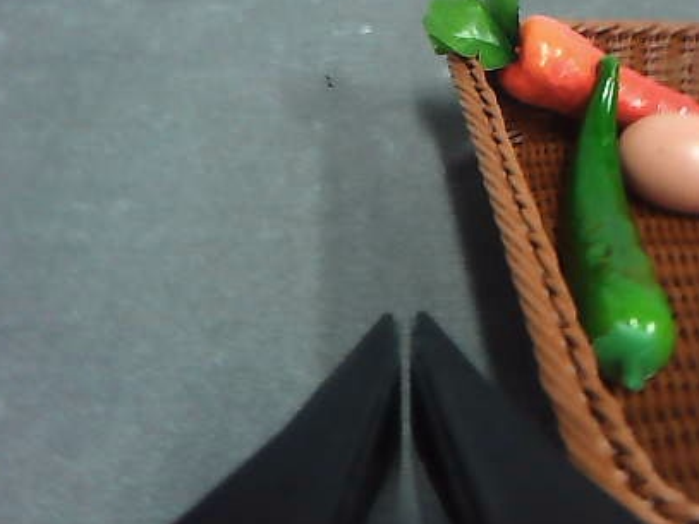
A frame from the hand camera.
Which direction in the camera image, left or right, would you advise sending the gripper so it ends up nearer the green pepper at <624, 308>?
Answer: right
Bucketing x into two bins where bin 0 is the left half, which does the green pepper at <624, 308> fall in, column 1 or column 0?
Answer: column 1
